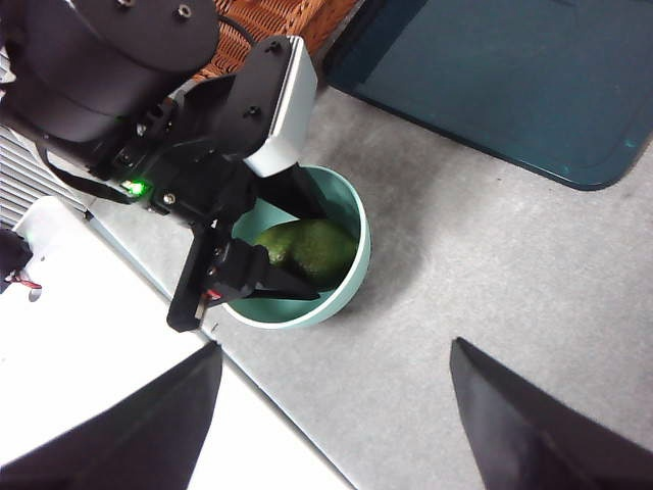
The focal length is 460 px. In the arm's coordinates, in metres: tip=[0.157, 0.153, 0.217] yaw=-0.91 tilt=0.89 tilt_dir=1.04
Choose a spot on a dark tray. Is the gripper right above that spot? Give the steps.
Dark tray: pixel (510, 82)
Where the gripper would land: (462, 416)
Gap right in the image: about 0.062 m
Gap up in the image: about 0.235 m
Image right, in the arm's axes = (cos(yaw), sin(yaw)) = (cos(-0.91), sin(-0.91)) = (0.614, -0.790)
Image up, in the arm's axes = (-sin(yaw), cos(yaw)) = (0.790, 0.614)
Move = gap right * image right + gap up * image up = 0.062 * (0.614, -0.790) + 0.235 * (0.790, 0.614) = (0.224, 0.095) m
Target = tip + move = (0.157, 0.153) + (0.224, 0.095) = (0.381, 0.248) m
Length of the move = sqrt(0.224^2 + 0.095^2) = 0.243 m
Lined up (within 0.02 m)? 0.243 >= 0.02, so no
